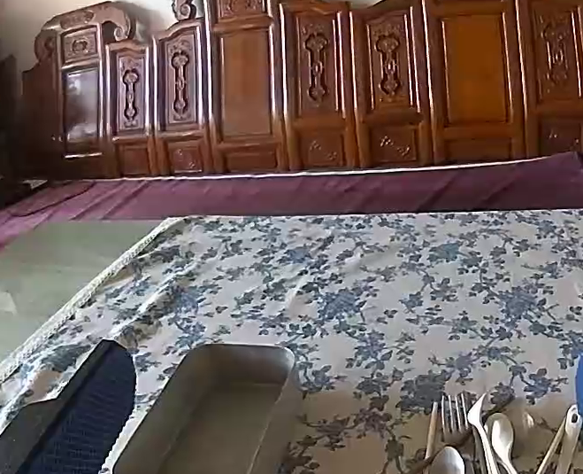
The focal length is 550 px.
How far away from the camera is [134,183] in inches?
71.31

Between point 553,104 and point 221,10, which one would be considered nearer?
point 553,104

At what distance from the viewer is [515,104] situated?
1389mm

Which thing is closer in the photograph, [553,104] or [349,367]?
[349,367]

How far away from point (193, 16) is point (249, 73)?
29.6 cm

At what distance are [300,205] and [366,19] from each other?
1.997 feet

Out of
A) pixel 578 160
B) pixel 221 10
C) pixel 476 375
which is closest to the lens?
pixel 476 375

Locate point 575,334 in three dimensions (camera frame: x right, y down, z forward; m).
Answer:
(0.315, 0.115, 0.547)

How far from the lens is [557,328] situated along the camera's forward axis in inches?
22.31

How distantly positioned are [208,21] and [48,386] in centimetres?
138.1

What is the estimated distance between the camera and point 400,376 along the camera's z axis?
1.818ft

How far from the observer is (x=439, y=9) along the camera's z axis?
1413 mm

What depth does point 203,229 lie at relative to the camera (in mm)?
1022

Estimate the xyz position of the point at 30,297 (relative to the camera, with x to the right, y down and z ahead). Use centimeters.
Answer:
(-45.1, 10.8, 86.2)

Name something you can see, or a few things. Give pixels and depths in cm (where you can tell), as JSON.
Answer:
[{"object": "fork", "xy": [464, 430], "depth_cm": 46.3}, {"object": "empty grey metal tray", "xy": [208, 446], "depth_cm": 50.6}, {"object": "metal spoon", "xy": [445, 471], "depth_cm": 42.0}, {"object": "carved wooden sofa", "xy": [359, 96], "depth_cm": 155.2}, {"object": "blue-flowered tablecloth", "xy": [418, 281], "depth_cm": 72.7}, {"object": "glass-topped table", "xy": [4, 306]}]

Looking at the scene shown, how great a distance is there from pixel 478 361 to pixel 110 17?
70.57 inches

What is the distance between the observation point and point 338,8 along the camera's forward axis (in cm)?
152.0

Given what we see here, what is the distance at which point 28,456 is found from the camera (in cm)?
8.0
